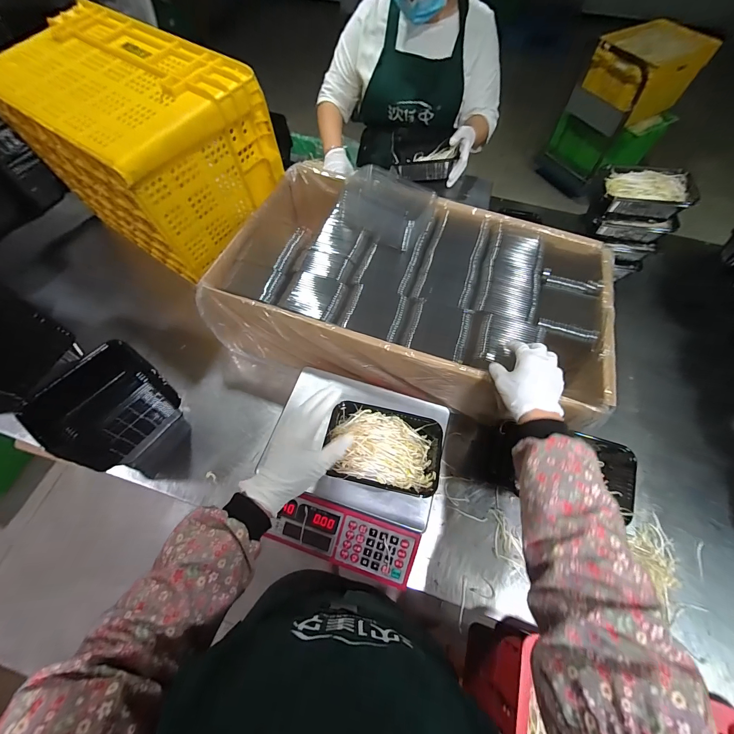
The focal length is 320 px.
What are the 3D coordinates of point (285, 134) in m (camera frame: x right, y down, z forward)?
(-0.265, -0.752, 1.041)

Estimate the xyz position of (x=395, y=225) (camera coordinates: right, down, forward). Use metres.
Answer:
(0.061, -0.306, 0.695)

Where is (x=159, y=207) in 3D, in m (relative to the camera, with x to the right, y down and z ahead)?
(-0.397, -0.307, 0.618)

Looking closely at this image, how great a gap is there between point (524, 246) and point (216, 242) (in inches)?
27.63

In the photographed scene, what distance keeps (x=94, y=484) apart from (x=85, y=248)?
1079 mm

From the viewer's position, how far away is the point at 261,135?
0.691 m

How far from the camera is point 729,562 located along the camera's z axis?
22.82 inches

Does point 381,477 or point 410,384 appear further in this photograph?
point 410,384

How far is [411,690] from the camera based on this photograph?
0.276 metres

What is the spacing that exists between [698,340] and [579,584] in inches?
38.12

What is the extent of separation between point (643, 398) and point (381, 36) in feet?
3.766

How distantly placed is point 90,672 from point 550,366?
0.590 m

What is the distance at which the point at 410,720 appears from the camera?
0.249 m

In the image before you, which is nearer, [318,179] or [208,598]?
[208,598]

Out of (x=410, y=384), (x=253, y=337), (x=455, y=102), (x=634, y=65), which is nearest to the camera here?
(x=410, y=384)

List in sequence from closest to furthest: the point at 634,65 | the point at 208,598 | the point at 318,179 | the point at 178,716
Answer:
the point at 178,716, the point at 208,598, the point at 318,179, the point at 634,65

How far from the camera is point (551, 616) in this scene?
11.64 inches

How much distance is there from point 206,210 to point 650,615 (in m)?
0.907

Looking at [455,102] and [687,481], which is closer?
[687,481]

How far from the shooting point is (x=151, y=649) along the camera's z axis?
0.981 ft

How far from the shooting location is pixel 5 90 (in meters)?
0.640

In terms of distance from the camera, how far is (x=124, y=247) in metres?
0.918

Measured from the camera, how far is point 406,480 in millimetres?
477
